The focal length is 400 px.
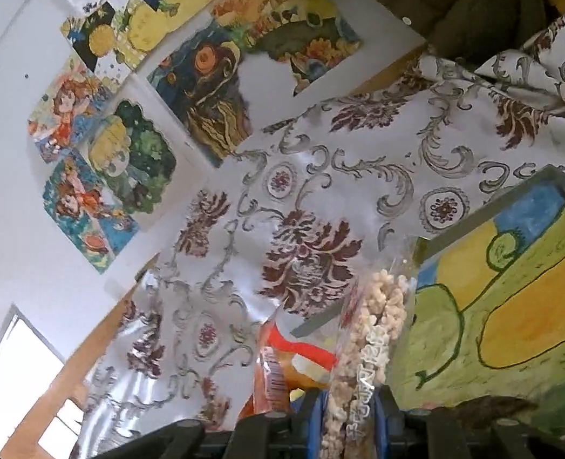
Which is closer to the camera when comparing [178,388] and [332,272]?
[332,272]

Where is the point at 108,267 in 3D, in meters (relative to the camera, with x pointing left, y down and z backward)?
(0.596, 0.107, -1.273)

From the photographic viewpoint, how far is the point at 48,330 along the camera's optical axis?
1405mm

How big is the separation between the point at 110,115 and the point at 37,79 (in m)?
0.362

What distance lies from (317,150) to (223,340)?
341mm

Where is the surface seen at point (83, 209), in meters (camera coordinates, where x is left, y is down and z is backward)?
(0.669, -0.090, -1.228)

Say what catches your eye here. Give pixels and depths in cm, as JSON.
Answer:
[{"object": "rice bar", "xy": [367, 336], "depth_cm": 12.5}]

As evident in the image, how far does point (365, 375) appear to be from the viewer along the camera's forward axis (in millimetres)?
119

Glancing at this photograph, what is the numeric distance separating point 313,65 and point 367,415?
1.045 meters

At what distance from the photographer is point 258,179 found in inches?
28.46

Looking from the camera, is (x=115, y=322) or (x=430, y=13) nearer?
(x=430, y=13)

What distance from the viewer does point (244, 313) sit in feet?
1.778

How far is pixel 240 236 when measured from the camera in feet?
2.151

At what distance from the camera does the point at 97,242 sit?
1.256 m

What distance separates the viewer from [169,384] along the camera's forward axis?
0.608m

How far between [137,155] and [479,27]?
3.166 feet

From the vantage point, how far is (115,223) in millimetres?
1224

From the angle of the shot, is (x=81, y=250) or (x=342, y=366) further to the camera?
(x=81, y=250)
